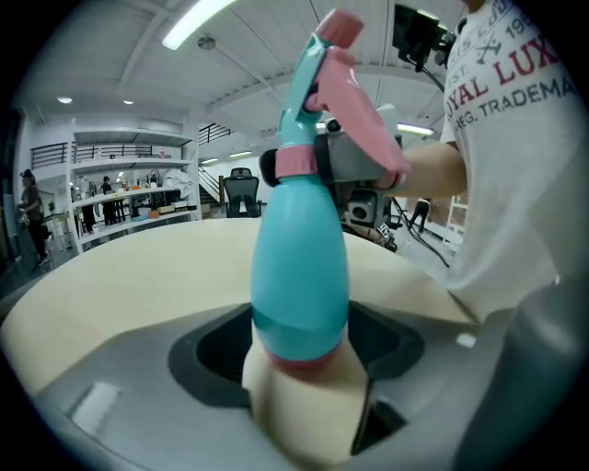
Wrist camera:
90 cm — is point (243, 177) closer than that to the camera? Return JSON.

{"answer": false}

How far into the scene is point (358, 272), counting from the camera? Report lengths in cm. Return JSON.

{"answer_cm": 24.6}

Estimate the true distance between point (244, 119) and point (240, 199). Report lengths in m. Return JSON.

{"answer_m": 2.743}

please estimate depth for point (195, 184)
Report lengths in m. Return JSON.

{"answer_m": 2.021}

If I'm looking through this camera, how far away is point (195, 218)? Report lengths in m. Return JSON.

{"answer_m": 2.268}

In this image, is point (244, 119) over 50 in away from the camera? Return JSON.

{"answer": true}

